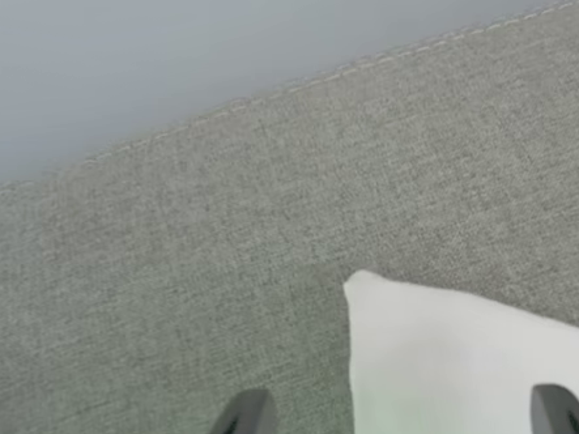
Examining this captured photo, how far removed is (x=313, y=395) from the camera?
6.69 inches

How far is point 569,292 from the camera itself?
16.8cm

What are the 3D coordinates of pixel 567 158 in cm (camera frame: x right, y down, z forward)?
(8.4, -1.9, 18.7)

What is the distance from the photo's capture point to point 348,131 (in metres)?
0.211

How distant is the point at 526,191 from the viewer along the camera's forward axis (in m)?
0.185

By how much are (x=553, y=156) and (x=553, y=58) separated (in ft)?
0.132

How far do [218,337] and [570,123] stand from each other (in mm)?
125

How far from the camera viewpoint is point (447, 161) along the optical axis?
19.7cm

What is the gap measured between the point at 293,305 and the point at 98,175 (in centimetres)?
8.0

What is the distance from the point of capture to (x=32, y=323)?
197 mm

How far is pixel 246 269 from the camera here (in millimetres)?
193

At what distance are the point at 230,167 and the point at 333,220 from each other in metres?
0.039

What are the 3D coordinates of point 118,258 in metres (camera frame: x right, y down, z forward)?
(-0.050, 0.013, 0.204)

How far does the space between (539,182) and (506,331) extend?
0.051 meters

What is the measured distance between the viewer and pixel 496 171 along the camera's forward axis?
19.1 centimetres

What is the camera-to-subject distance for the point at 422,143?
0.664ft

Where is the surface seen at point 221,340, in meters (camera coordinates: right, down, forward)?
(-0.019, 0.035, 0.183)
